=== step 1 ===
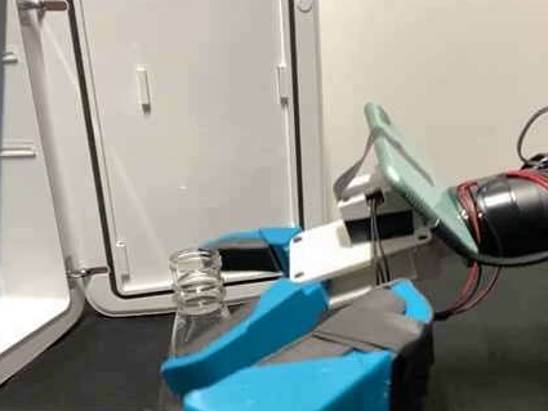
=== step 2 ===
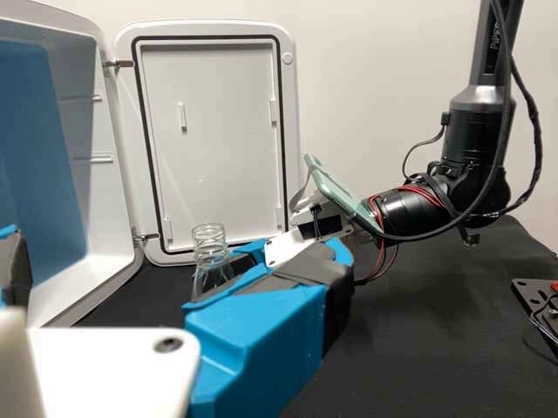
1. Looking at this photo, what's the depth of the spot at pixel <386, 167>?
about 30.9 in
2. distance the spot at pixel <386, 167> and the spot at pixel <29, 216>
about 24.8 in
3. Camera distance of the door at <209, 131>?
about 23.4 in
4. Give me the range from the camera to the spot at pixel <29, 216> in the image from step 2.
about 23.4 in
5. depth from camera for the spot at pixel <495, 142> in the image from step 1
about 29.6 in
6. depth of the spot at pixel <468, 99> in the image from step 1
about 29.3 in
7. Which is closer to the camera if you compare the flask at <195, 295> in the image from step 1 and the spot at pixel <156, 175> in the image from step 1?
the flask at <195, 295> in the image from step 1
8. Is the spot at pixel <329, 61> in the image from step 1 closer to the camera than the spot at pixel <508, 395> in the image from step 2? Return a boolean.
false
